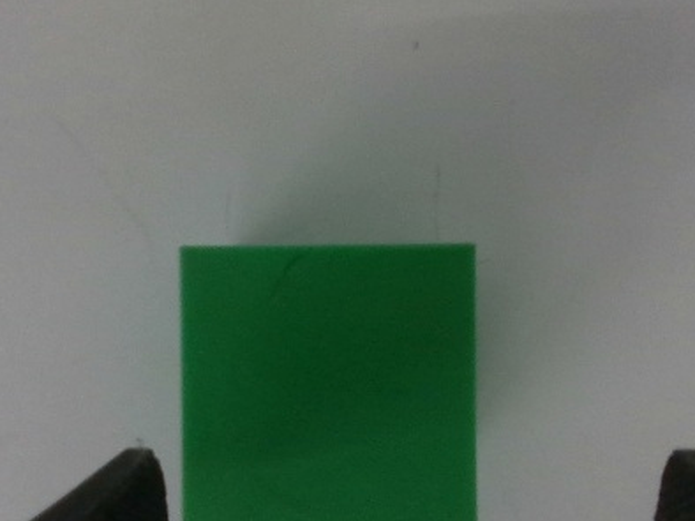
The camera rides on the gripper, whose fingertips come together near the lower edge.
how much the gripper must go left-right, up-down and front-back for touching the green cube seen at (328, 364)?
left 1.3 cm, up 1.3 cm, forward 2.4 cm
